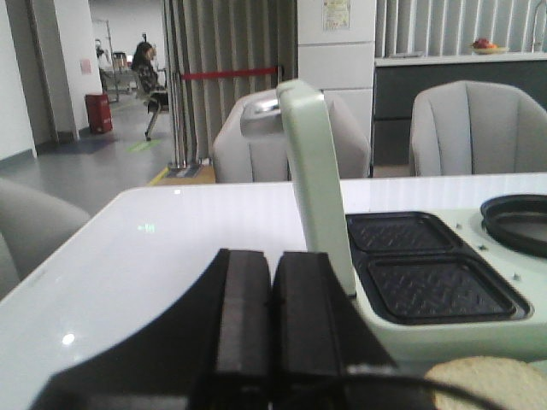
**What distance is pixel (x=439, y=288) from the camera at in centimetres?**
41.0 cm

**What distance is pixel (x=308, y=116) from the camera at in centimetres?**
30.1 cm

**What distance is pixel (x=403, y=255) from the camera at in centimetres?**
46.4 cm

